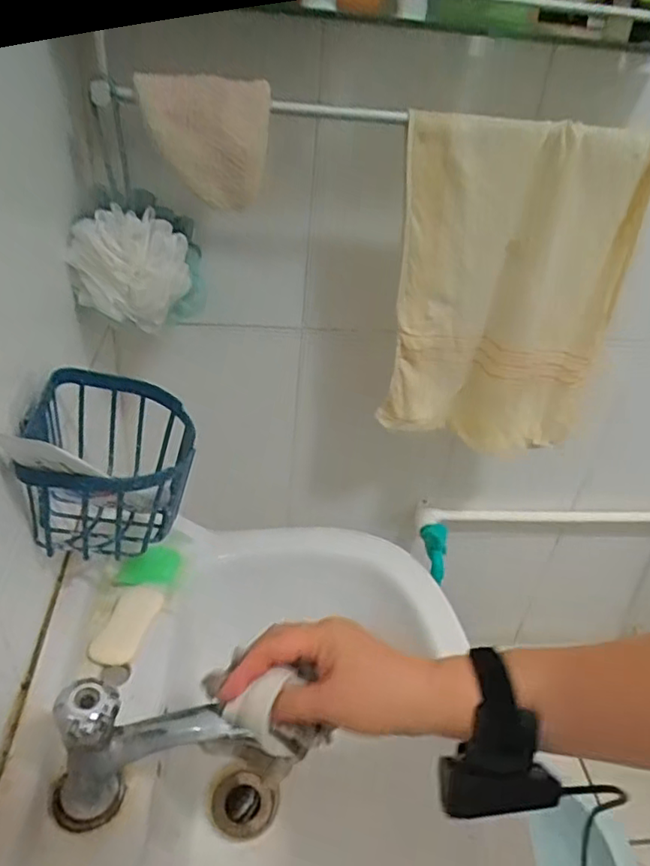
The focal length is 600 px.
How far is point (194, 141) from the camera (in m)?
0.52
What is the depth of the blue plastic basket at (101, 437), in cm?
52.1
